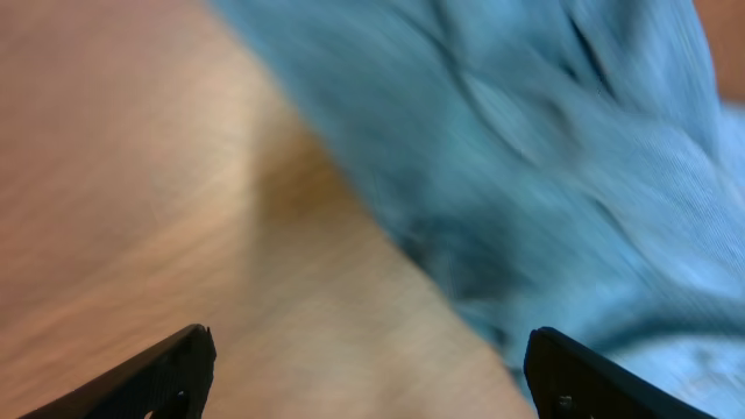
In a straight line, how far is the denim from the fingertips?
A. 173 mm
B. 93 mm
A
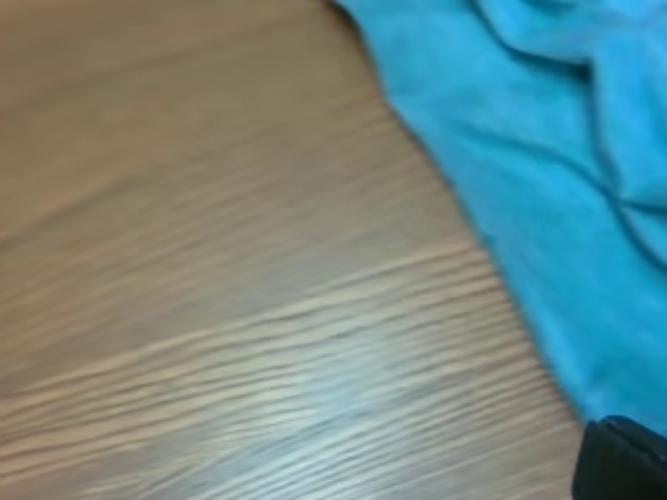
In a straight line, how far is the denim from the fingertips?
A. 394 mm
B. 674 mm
A
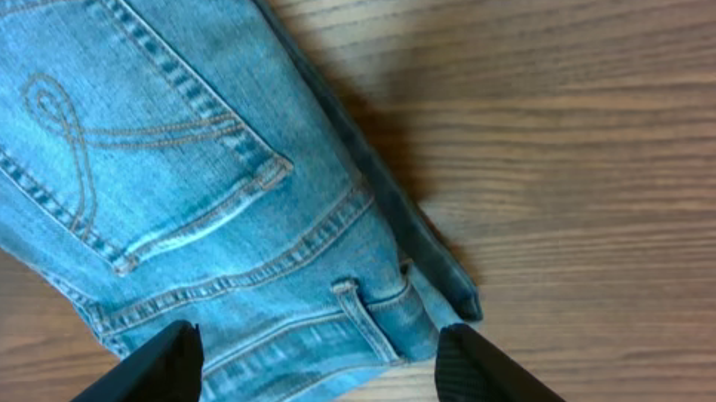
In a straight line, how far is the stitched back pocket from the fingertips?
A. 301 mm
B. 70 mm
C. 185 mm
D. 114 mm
C
